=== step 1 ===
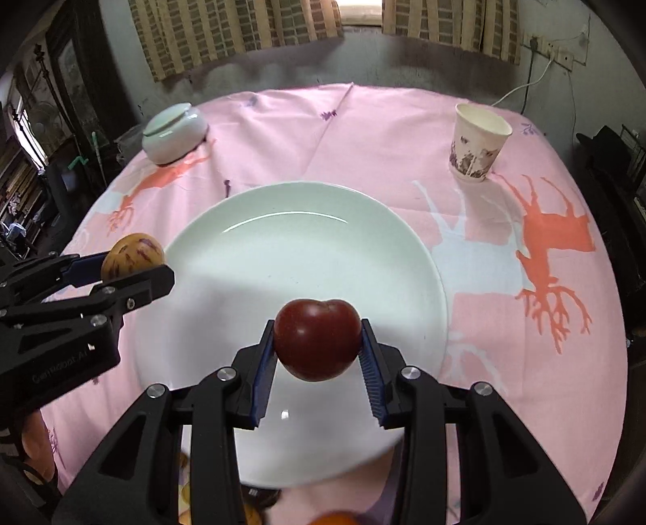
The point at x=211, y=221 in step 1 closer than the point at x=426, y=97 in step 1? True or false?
True
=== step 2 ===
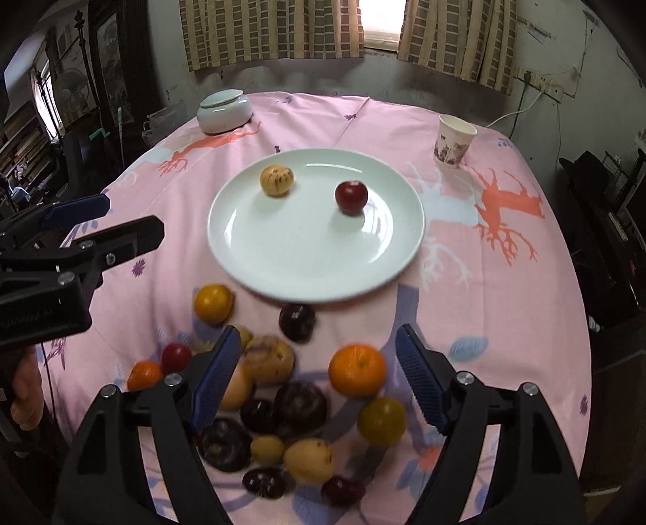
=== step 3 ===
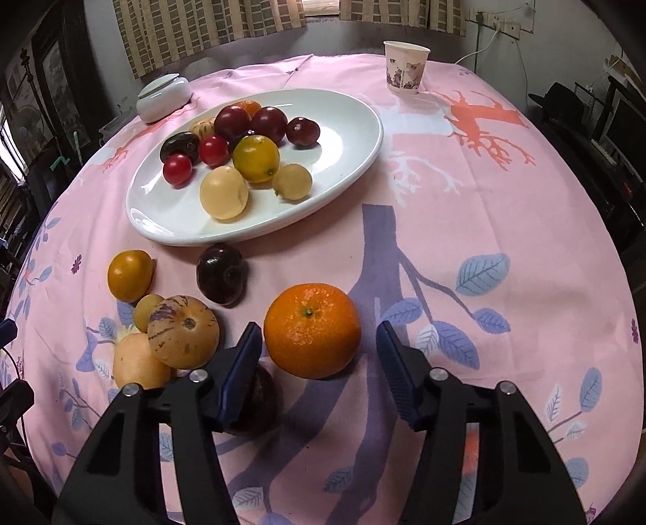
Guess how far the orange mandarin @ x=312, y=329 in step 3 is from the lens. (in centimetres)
The depth is 10 centimetres.
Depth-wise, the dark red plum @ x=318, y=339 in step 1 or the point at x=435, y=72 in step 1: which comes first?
The nearer one is the dark red plum @ x=318, y=339 in step 1.
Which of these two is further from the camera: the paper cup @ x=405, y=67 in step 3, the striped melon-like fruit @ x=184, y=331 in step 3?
The paper cup is the more distant one.
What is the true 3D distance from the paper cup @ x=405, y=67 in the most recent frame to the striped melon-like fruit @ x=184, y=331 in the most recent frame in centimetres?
Looks like 41 centimetres.
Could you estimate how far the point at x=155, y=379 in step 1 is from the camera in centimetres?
Depth: 15 centimetres.
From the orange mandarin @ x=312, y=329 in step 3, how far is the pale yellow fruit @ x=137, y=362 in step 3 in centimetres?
roughly 10 centimetres
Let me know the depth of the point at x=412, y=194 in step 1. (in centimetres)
About 25 centimetres from the camera.
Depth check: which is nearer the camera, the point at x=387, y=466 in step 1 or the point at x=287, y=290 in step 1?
The point at x=387, y=466 in step 1 is closer to the camera.
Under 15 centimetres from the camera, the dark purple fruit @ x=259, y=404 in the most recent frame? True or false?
True
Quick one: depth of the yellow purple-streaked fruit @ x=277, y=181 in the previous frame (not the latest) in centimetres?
Looks like 30 centimetres.
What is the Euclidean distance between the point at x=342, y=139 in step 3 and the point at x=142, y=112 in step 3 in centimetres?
That's roughly 49 centimetres.
